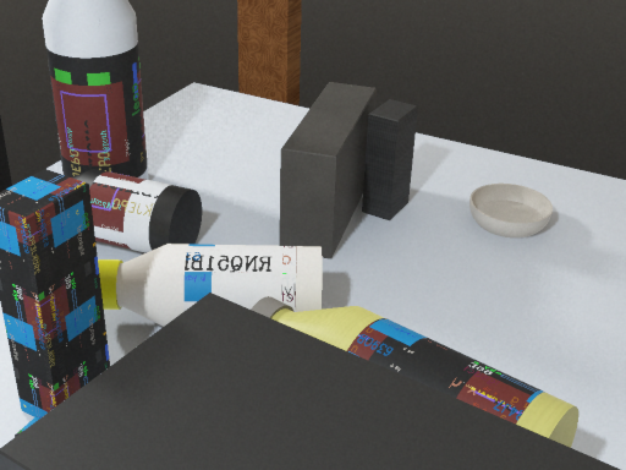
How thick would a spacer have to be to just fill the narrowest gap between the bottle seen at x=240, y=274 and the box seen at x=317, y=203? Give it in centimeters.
5
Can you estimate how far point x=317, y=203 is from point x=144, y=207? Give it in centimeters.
11
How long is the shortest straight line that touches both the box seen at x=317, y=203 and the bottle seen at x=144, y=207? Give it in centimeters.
6
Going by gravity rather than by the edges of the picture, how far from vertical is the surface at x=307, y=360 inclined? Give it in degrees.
90
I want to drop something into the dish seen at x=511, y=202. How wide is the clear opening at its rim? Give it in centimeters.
6
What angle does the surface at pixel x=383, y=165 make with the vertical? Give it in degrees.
0
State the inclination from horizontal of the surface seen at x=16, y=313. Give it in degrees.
90
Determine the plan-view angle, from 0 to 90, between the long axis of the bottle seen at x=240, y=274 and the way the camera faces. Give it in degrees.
88
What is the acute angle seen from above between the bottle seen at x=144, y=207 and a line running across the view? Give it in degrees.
20
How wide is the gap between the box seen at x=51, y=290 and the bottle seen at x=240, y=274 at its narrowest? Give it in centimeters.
3
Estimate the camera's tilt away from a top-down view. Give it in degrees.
59
